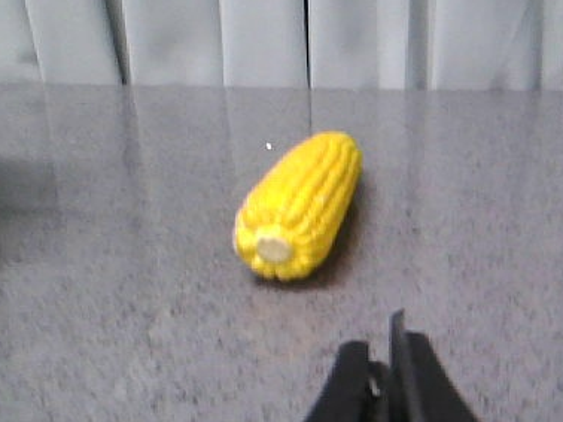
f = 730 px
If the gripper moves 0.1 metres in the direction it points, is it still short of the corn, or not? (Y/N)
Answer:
Y
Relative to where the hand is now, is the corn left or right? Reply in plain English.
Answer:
Easy: left.
